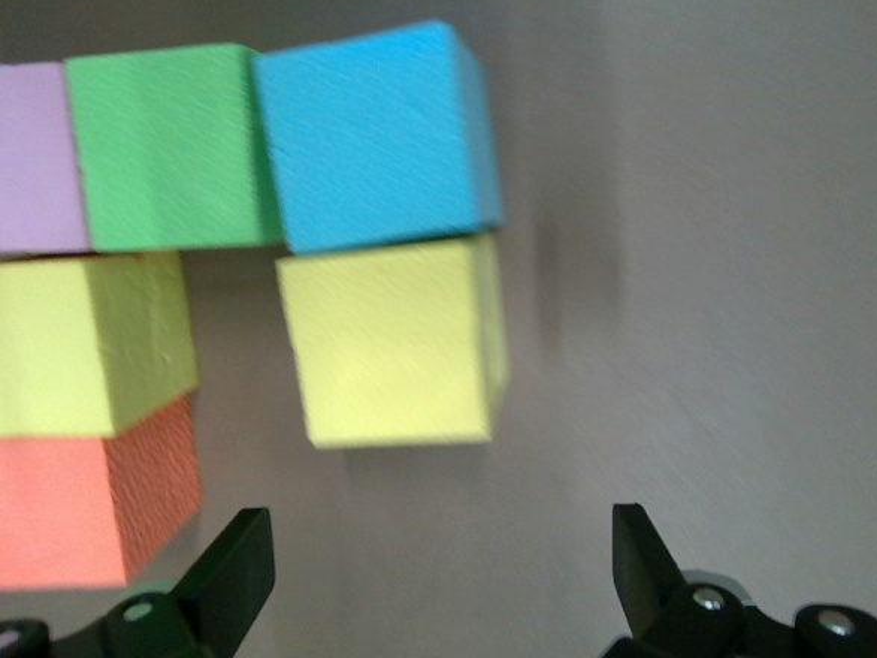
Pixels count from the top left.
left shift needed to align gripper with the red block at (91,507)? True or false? True
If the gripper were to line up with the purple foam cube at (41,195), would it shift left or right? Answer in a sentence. The purple foam cube at (41,195) is positioned to the gripper's left.
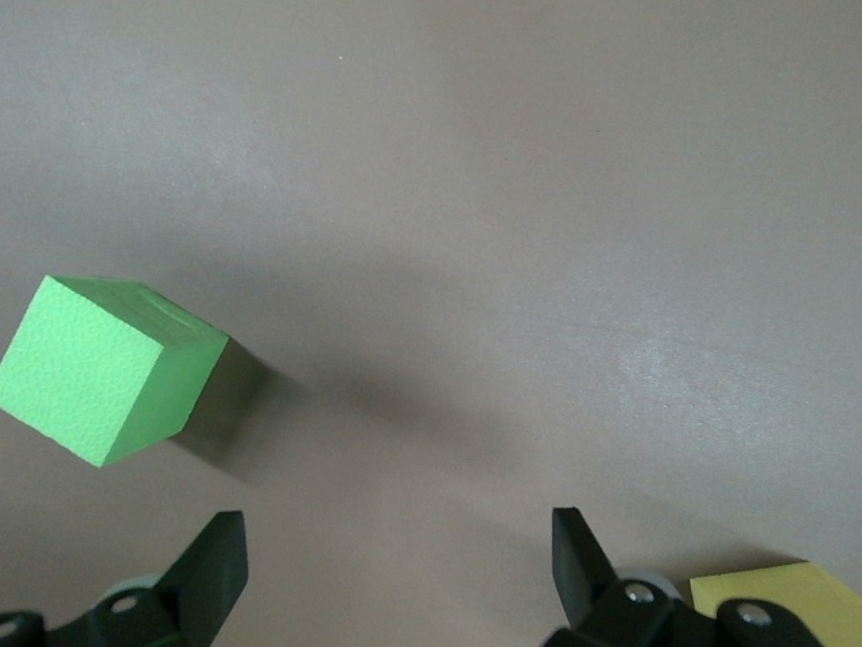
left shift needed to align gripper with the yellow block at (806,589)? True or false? False
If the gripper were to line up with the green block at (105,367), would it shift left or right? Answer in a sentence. The green block at (105,367) is positioned to the gripper's left.
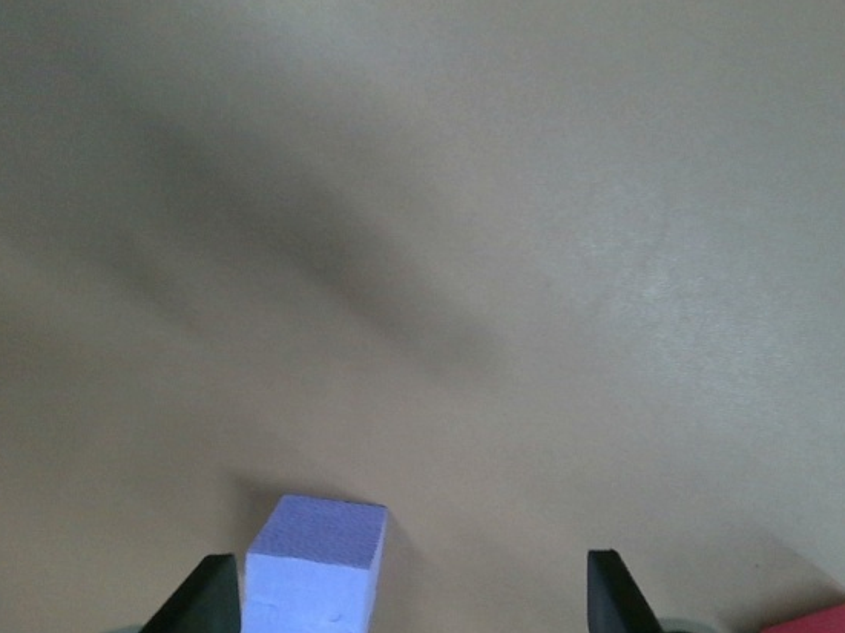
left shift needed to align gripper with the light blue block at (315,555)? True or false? True
